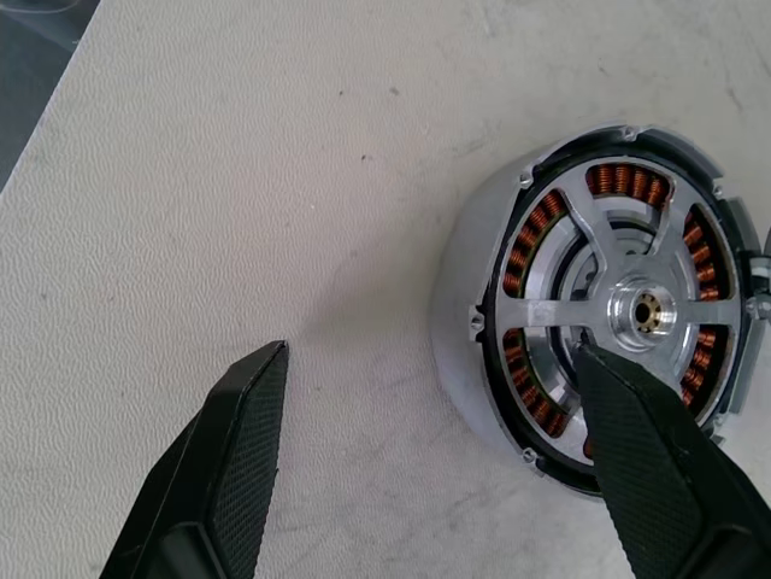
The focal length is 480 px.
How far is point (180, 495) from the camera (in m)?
0.063
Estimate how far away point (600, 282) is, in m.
0.107
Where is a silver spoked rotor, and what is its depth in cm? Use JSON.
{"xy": [602, 317], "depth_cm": 10.8}
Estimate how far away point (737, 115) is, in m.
0.165
